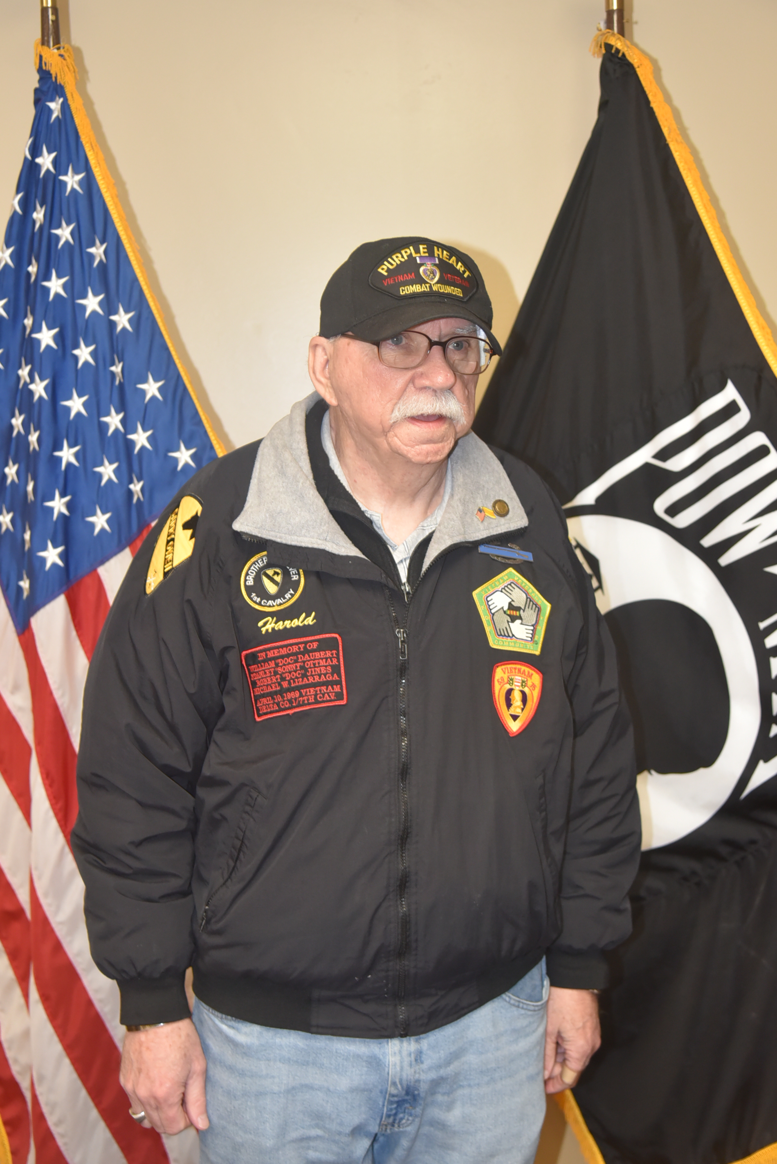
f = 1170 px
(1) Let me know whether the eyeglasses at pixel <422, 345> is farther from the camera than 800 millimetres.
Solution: yes
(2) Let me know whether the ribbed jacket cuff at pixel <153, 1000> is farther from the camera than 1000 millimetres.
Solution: yes
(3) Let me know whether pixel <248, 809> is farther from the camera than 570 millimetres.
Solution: yes
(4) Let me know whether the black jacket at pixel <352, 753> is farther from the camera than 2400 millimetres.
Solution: no
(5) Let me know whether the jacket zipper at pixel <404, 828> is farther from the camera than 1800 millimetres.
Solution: no
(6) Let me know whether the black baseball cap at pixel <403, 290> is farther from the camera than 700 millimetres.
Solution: yes
